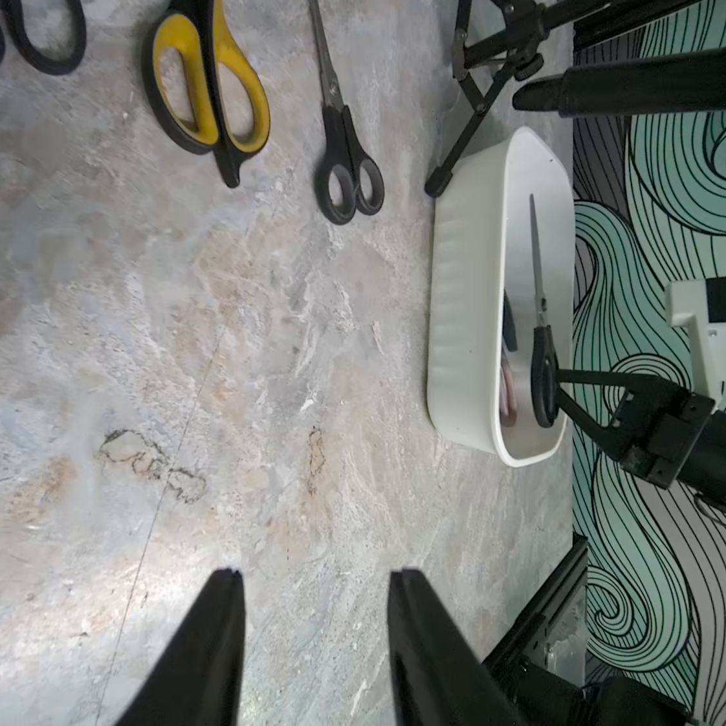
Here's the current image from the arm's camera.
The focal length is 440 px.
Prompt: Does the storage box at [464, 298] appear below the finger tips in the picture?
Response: No.

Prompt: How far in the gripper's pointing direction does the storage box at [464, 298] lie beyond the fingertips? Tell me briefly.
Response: Roughly 246 millimeters ahead of the tips.

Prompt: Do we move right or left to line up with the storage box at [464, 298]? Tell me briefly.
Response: My answer: right.

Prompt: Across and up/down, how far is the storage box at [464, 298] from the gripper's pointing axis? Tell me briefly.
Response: You'd move 112 millimeters right and 31 millimeters down.

